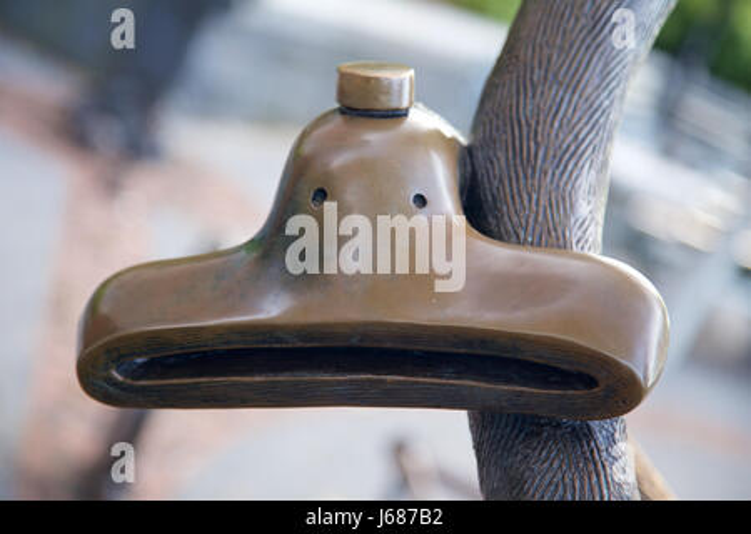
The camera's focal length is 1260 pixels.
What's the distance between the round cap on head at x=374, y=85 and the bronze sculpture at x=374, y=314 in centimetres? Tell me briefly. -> ~10.2 cm
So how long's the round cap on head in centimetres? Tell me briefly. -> About 3.4 cm.
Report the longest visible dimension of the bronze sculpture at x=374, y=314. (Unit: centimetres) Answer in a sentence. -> I make the bronze sculpture at x=374, y=314 about 25.2 cm.
